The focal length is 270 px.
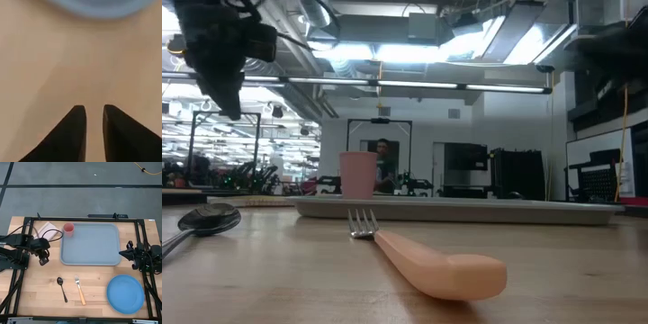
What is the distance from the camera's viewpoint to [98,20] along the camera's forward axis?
9.51 inches

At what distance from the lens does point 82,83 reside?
23.9 cm

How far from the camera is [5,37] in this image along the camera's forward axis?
224 mm

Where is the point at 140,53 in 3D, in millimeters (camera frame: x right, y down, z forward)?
(54, -25, 250)

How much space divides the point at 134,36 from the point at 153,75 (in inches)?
1.60

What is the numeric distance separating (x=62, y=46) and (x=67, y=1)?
39mm

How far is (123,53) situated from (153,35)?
0.112ft

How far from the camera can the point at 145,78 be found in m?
0.252

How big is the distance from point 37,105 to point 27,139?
1.19 inches

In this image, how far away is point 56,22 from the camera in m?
0.233

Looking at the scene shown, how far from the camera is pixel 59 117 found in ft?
0.771

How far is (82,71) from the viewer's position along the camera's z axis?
239 millimetres

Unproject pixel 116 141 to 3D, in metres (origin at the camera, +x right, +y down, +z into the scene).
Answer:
(0.011, 0.018, 0.082)

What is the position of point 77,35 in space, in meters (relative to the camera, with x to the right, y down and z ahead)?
(-0.003, -0.040, 0.237)

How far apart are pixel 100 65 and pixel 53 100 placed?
5.2cm

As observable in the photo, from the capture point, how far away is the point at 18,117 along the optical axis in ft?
0.746

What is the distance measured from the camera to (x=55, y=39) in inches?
9.18
